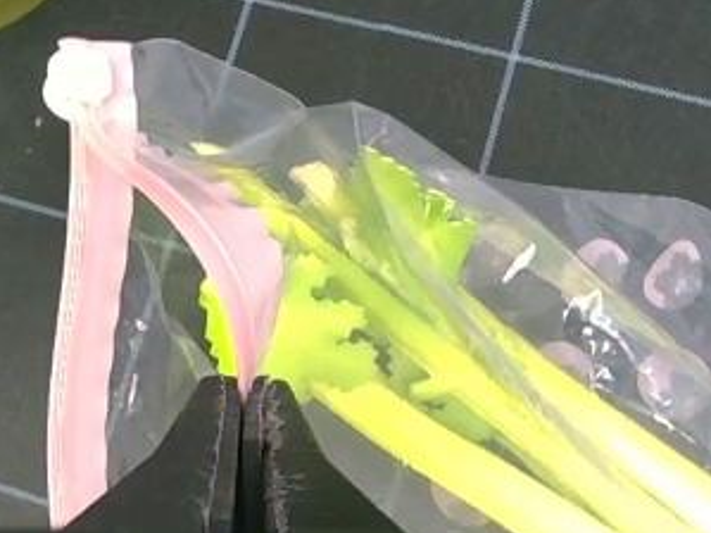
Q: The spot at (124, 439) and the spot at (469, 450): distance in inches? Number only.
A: 5
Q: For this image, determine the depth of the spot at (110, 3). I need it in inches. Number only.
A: 15
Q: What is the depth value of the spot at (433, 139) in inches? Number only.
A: 14
